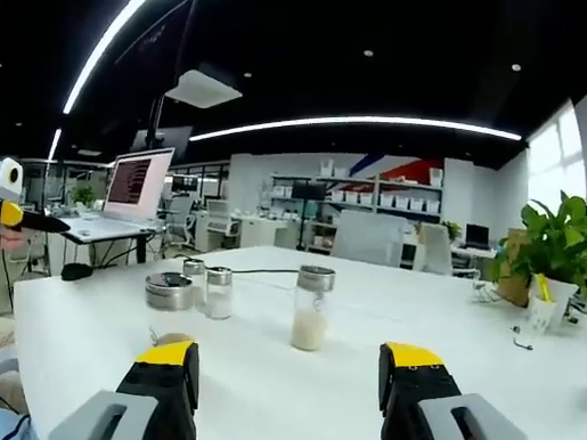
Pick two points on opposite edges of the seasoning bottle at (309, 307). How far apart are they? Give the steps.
Physical span ≈ 4.5 cm
Edges: (295, 305), (326, 310)
Span in pixels = √((326 − 295)² + (310 − 305)²) = 31 px
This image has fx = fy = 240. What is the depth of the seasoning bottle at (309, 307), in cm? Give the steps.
Distance = focal length × physical span / span in pixels = 240 × 4.5 / 31 = 34.8 cm
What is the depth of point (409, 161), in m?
4.495
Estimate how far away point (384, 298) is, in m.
0.614
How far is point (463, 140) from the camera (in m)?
3.589
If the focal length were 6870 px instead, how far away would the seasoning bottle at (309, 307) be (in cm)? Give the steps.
Distance = focal length × physical span / span in pixels = 6870 × 4.5 / 31 = 997.3 cm
